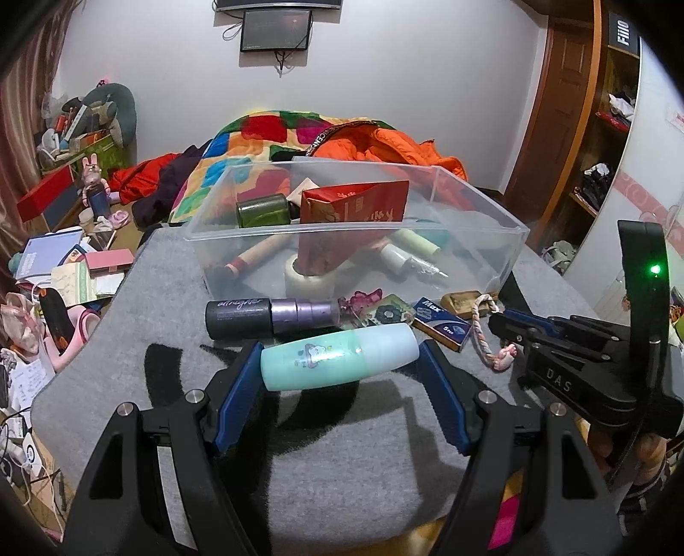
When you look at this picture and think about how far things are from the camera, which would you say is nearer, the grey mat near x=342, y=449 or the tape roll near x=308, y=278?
the grey mat
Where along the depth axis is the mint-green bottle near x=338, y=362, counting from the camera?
105 mm
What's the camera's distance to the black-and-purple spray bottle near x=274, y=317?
160 mm
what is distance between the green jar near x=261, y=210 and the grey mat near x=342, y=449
223 mm
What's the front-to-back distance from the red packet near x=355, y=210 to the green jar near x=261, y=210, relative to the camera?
69 mm
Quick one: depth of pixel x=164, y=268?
214 mm
